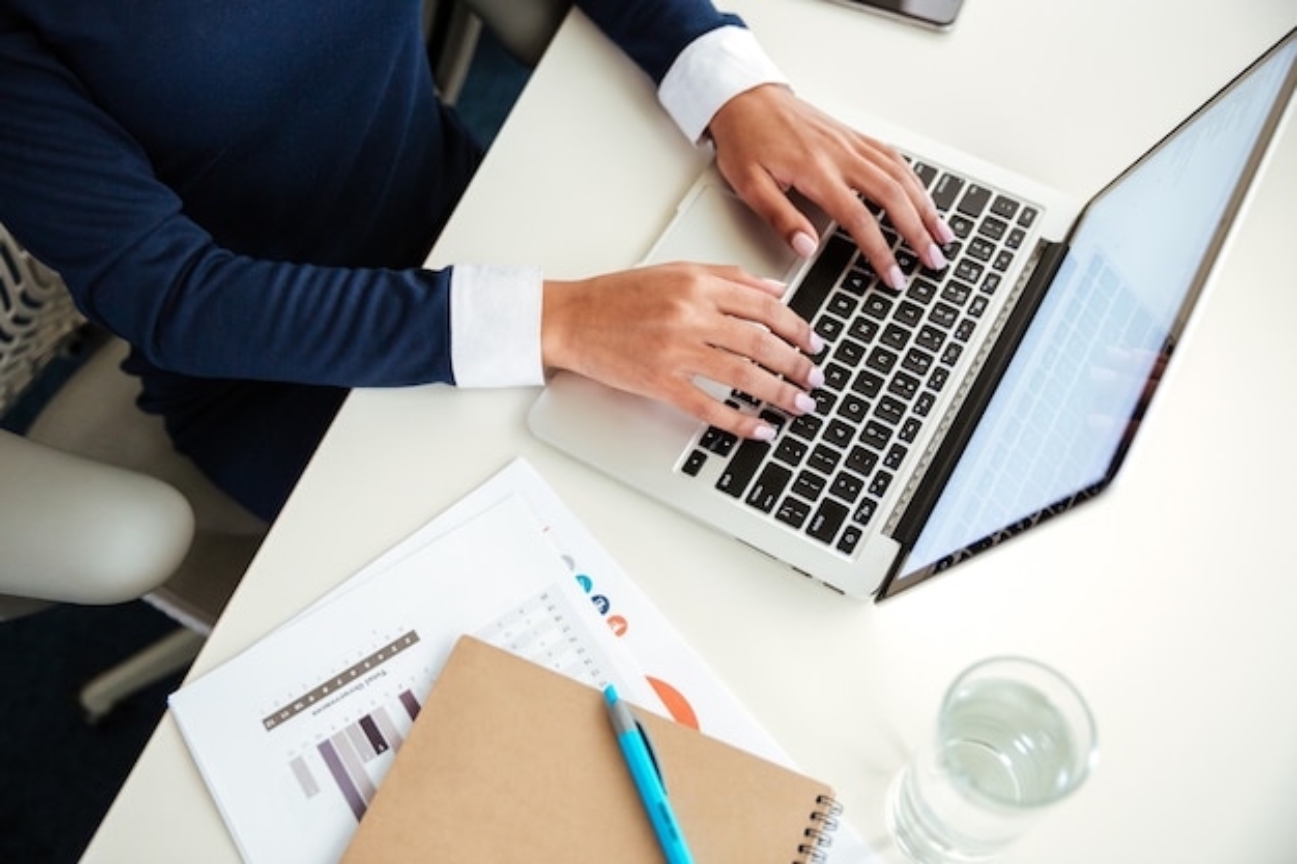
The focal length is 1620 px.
Measured along its longest side, the laptop keyboard is about 26.4cm.
The distance from the laptop hinge seen at (x=978, y=394) to the laptop keyboard seen at (x=869, y=369) is 7.4cm.
